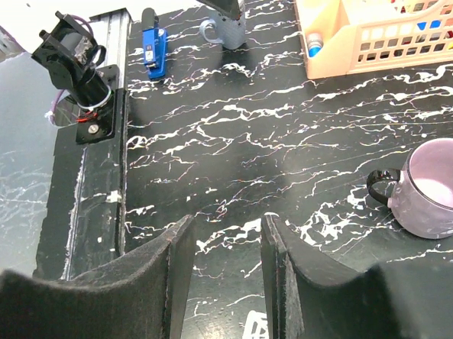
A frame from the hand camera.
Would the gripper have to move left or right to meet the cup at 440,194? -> right
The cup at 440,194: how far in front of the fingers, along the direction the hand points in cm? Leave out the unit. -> 13.4
